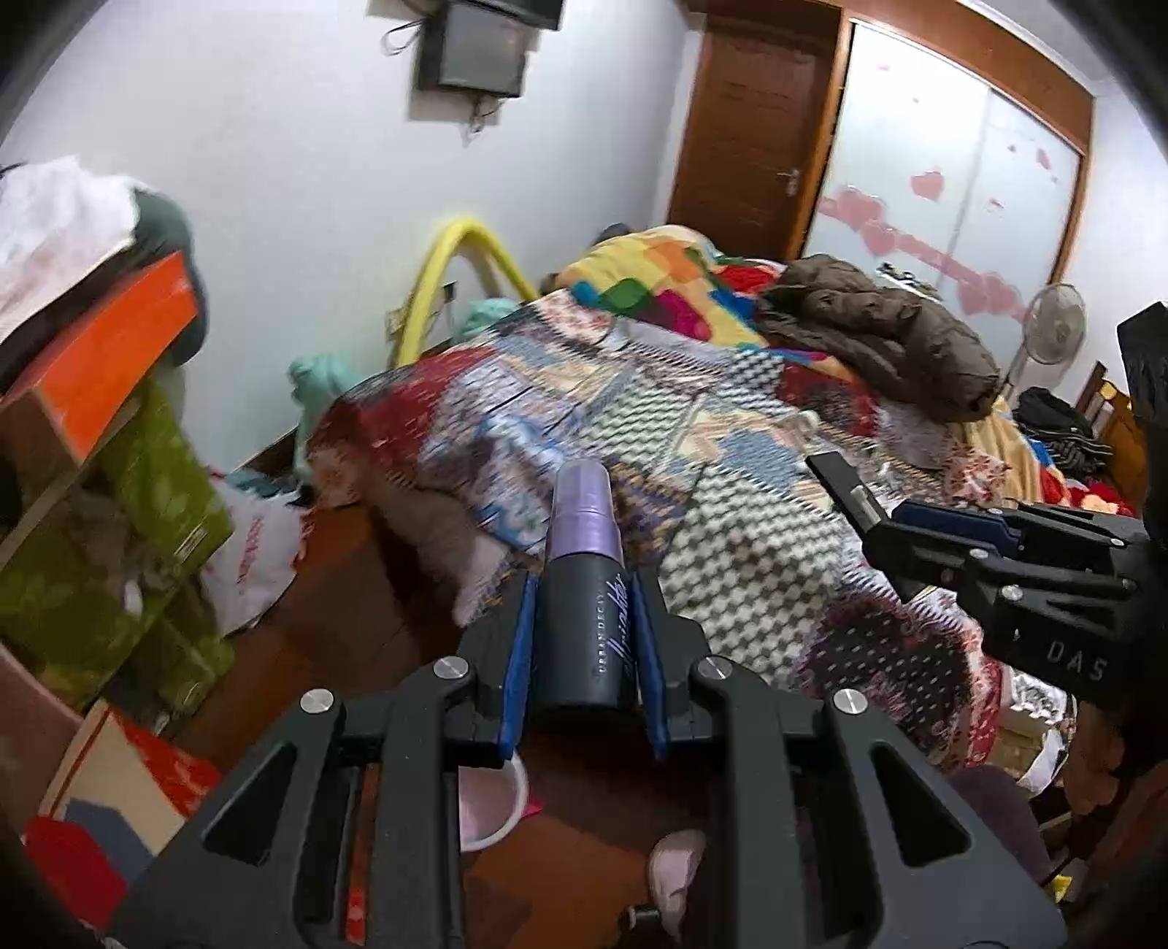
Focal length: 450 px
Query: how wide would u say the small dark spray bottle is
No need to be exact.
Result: I'd say 2 cm.
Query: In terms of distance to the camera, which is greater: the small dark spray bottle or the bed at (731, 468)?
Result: The bed lies farther out.
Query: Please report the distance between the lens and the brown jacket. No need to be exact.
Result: Depth: 68 cm.
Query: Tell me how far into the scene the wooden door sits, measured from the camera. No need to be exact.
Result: I'd say 205 cm.
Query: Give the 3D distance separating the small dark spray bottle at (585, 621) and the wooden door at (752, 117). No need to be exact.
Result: 319 cm
